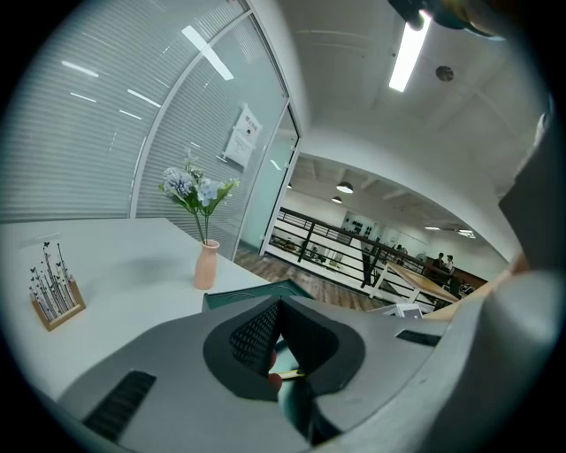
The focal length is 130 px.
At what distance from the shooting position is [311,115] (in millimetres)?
2160

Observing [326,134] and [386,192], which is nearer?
[326,134]

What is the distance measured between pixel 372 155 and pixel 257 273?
2.95 metres

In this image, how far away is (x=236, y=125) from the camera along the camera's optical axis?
88.5 centimetres

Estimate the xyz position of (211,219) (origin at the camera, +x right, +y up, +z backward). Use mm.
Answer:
(-631, 61, -1091)

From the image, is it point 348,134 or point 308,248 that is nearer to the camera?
point 348,134

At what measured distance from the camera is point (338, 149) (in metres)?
2.24

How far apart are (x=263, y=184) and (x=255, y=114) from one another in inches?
36.97

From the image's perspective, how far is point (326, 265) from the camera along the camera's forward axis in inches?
114.31

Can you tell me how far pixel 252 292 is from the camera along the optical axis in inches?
11.23

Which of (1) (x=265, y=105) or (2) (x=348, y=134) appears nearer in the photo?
(1) (x=265, y=105)

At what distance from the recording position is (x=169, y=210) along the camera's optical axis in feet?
2.25

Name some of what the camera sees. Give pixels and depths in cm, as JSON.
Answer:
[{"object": "box", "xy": [233, 297], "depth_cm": 24.7}]

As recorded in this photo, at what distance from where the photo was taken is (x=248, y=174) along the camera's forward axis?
4.391 feet

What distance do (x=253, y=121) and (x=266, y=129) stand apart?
276mm

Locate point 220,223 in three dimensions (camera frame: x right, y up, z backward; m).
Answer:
(-0.607, 0.032, -1.217)

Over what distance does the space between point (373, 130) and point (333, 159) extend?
1092 millimetres

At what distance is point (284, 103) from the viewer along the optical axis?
1.30 m
